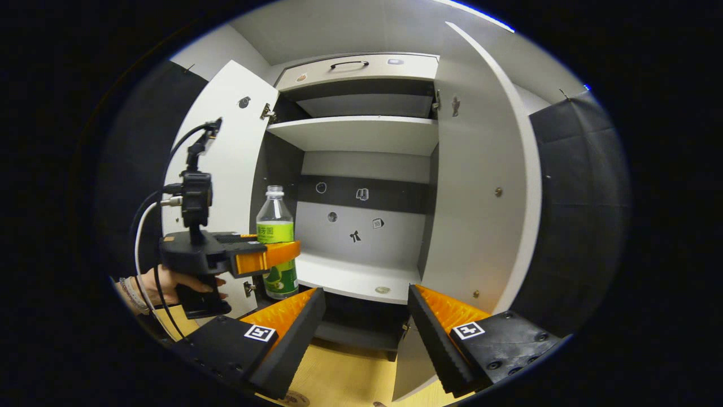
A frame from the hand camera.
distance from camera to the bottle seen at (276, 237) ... 0.210 m.
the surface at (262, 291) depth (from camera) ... 0.470 m.
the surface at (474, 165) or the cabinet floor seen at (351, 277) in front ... The surface at (474, 165).
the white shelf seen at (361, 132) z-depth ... 0.438 m.
